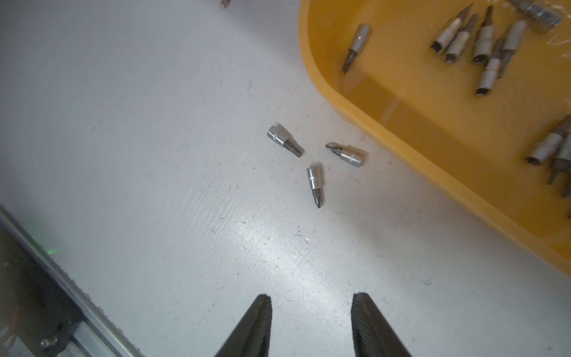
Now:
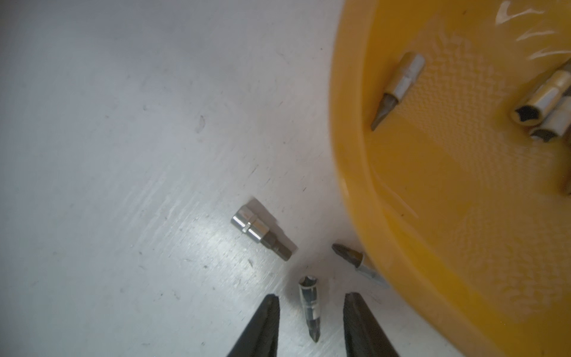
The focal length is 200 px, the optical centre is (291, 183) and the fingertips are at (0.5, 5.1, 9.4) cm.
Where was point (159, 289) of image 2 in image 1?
[228, 184]
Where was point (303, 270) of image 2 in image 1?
[310, 164]
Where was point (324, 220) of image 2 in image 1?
[320, 132]
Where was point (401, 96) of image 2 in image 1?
[357, 49]
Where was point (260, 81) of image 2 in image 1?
[279, 58]
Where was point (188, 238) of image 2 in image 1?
[244, 152]
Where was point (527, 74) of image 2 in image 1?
[439, 25]
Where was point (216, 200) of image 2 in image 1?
[259, 128]
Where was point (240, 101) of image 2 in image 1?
[269, 71]
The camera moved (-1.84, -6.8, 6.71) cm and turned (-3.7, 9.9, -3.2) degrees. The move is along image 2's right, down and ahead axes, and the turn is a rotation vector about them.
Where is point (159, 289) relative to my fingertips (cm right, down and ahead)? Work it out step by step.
Match in image 1: (228, 184)
Lens distortion: small
Corrected for the turn = (228, 184) rotated by (3.7, -9.9, 3.2) degrees = (188, 166)
Disparity in y = 166 - 289 = -123 px
Pixels from centre = 166 - 183 = -17 px
Depth = (focal length * move down - pixels from centre * move ahead) / disparity = (200 * (-6.8) - (-17) * 6.71) / (-123) = (-1360 - (-114.07)) / (-123) = -1245.93 / (-123) = 10.1 cm
Right of the camera ~ -6.7 cm
Down from the camera ~ 5.0 cm
From the fingertips = (right, down, depth) - fingertips = (-6.7, 5.0, 10.1) - (0.5, 5.1, 9.4) = (-7.2, -0.1, 0.7) cm
Would closing now pinch that exact spot? no
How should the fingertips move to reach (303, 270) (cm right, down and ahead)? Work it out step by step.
Match in image 1: (310, 164)
Lens distortion: small
Corrected for the turn = (310, 164) rotated by (3.7, -9.9, 3.2) degrees = (277, 151)
Disparity in y = 151 - 270 = -119 px
Pixels from centre = 151 - 183 = -32 px
Depth = (focal length * move down - pixels from centre * move ahead) / disparity = (200 * (-6.8) - (-32) * 6.71) / (-119) = (-1360 - (-214.72)) / (-119) = -1145.28 / (-119) = 9.6 cm
Right of the camera ~ 0.6 cm
Down from the camera ~ 3.9 cm
From the fingertips = (right, down, depth) - fingertips = (0.6, 3.9, 9.6) - (0.5, 5.1, 9.4) = (0.1, -1.2, 0.2) cm
Would closing now pinch that exact spot? maybe
